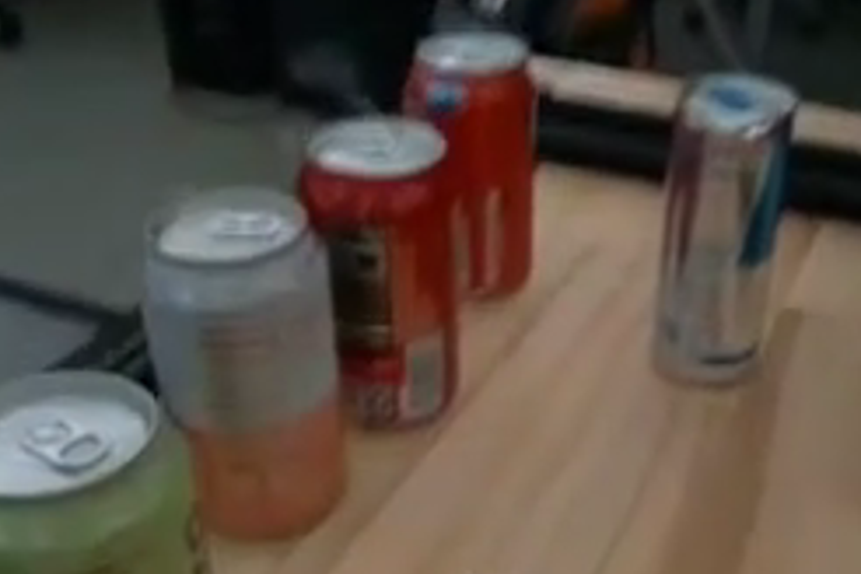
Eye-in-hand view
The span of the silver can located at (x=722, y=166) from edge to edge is 1.9in.
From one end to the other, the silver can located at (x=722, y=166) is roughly 5.6in.
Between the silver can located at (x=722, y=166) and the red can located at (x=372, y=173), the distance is 5.8in.
